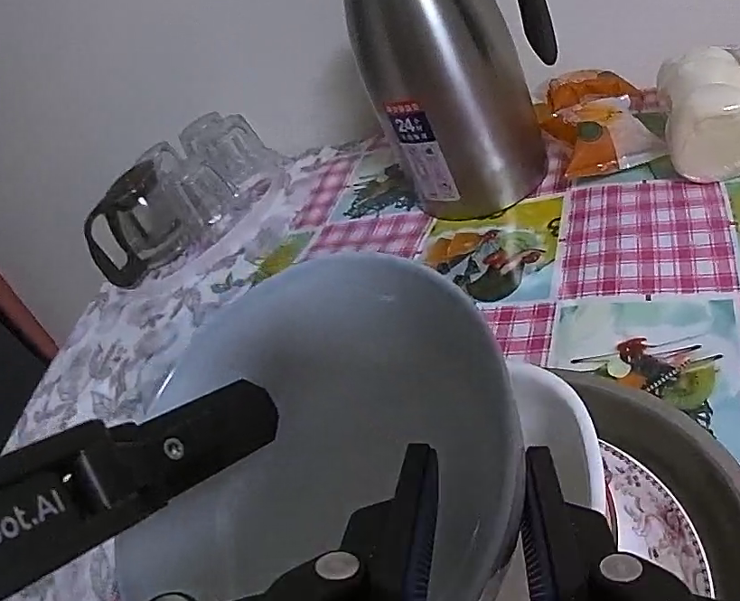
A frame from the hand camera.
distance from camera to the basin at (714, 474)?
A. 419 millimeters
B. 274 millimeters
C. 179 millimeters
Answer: C
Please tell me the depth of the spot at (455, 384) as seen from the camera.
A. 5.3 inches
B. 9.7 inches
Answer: A
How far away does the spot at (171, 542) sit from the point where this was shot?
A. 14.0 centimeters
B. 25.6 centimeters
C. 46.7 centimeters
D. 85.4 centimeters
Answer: A
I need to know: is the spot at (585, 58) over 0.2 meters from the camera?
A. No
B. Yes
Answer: B
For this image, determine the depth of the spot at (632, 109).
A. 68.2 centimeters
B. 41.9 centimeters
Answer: B
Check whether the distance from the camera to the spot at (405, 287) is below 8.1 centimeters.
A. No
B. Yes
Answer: A
